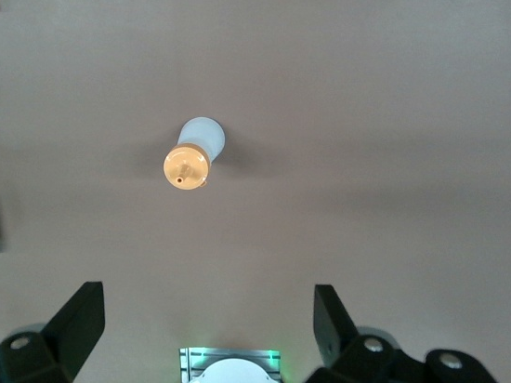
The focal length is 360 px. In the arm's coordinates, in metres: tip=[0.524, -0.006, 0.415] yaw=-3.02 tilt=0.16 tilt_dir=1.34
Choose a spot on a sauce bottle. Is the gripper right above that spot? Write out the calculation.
Sauce bottle: pixel (191, 155)
Where the gripper would land: (240, 130)
Offset right in the image ~ -0.050 m
Offset up in the image ~ -0.001 m
Image right, in the arm's axes = (cos(yaw), sin(yaw)) = (cos(-3.02), sin(-3.02)) = (-0.993, -0.121)
Image up, in the arm's axes = (-sin(yaw), cos(yaw)) = (0.121, -0.993)
Move = offset right * image right + offset up * image up = -0.050 * (-0.993, -0.121) + (-0.001) * (0.121, -0.993) = (0.050, 0.007) m
Goal = tip + move = (0.524, -0.006) + (0.050, 0.007) = (0.574, 0.001) m
Distance to move = sqrt(0.050**2 + 0.007**2) = 0.050 m
Lined up (within 0.02 m)? 0.050 >= 0.02, so no
